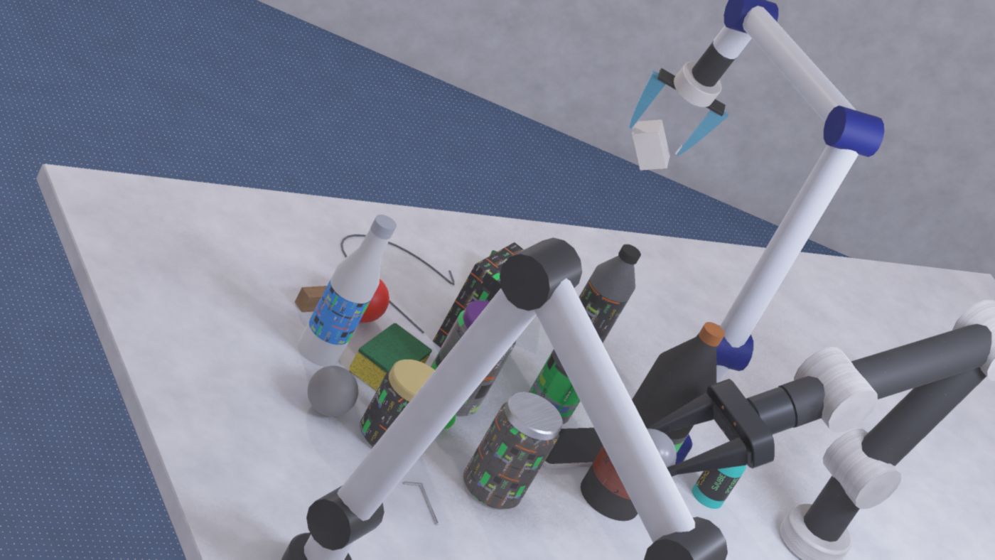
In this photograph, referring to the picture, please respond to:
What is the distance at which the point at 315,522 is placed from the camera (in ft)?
10.528

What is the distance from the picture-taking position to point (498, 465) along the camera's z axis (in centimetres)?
350.1

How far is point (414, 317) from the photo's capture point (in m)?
3.806

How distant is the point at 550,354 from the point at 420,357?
0.193 meters

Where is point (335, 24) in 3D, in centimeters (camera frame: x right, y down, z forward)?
(-37.2, -58.8, 621.8)

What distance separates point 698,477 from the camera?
12.355ft

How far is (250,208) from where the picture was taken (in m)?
3.839

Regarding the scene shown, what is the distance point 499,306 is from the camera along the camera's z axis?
299.4 cm

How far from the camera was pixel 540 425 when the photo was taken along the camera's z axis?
3479 millimetres

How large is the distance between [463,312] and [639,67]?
8.826 feet

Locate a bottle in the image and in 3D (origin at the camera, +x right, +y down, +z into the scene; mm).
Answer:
[346, 297], at (-199, 23, 3556)

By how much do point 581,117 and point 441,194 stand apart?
56.2 cm

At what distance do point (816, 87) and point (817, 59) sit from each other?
2.606 metres

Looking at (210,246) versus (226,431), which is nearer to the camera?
(226,431)

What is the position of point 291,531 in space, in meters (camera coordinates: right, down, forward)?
(-0.254, 0.310, 3.328)

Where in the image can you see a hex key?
(426, 498)

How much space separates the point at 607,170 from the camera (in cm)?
629.1

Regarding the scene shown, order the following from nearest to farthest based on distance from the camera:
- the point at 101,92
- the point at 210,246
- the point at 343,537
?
the point at 343,537 < the point at 210,246 < the point at 101,92

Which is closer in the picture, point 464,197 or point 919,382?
point 919,382
